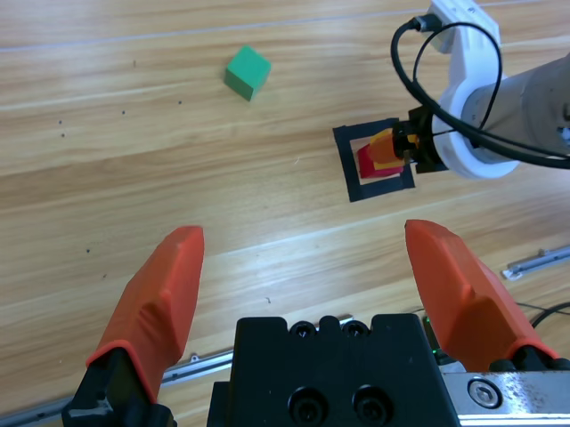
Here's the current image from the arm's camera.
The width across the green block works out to 44 mm.
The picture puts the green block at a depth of 410 mm.
